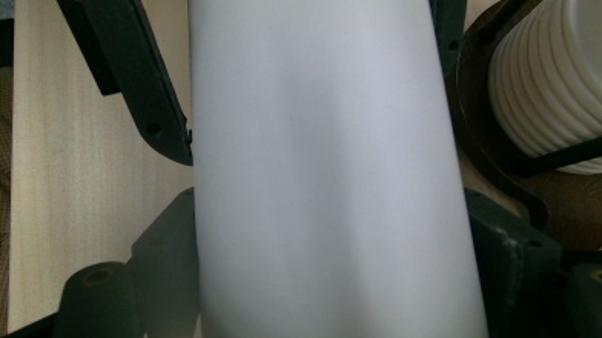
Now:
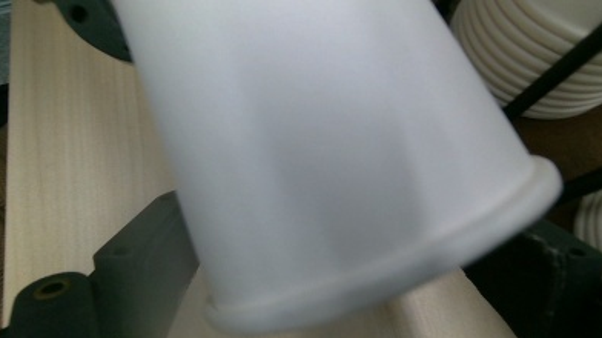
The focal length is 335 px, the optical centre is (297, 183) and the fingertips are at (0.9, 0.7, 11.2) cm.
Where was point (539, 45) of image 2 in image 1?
[589, 114]
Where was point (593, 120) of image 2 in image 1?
out of view
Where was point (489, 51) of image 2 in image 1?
[534, 108]
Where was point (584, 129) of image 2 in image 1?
out of view
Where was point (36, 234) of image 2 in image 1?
[41, 223]
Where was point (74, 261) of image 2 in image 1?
[82, 258]
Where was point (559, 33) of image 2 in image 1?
out of view
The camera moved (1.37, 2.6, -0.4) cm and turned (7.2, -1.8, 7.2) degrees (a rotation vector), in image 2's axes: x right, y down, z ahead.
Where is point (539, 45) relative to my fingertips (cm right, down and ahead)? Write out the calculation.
Same point in image 1: (589, 114)
Lens distortion: small
Without the rotation = (589, 114) rotated by (-7.2, 1.8, -7.2) degrees = (592, 119)
Disparity in y = 119 − 45 = 74 px
Pixels from centre = 119 − 183 = -64 px
Depth = (focal length × move down − pixels from centre × move ahead) ÷ disparity = (335 × 2.6 − (-64) × (-0.4)) ÷ 74 = (871 − 25.6) ÷ 74 = 845.4 ÷ 74 = 11.4 cm
Right of the camera = (x − centre x) × depth ÷ focal length = (539 − 297) × 11.4 ÷ 335 = 8.2 cm
Down from the camera = (y − centre y) × depth ÷ focal length = (45 − 183) × 11.4 ÷ 335 = -4.7 cm
Offset = (right, down, depth) − fingertips = (8.2, -4.7, 11.4) − (0.9, 0.7, 11.2) = (7.3, -5.4, 0.2) cm
Between the fingers? no
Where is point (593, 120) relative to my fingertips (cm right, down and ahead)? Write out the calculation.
Same point in image 1: out of view, so can't triangulate
Depth ≈ 14.3 cm
Right of the camera ≈ 12.8 cm
Down from the camera ≈ -2.7 cm
Offset = (right, down, depth) − fingertips = (12.8, -2.7, 14.3) − (0.9, 0.7, 11.2) = (11.9, -3.4, 3.1) cm
Between the fingers? no
